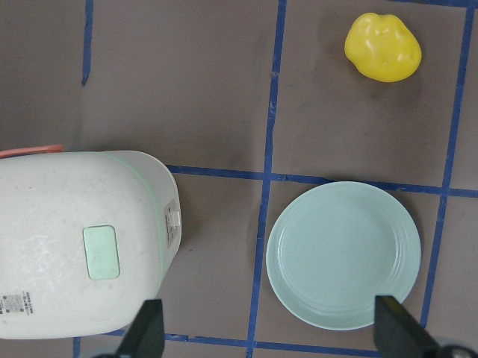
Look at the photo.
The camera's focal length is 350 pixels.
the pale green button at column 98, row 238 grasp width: 2.5 cm
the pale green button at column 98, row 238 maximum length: 4.5 cm
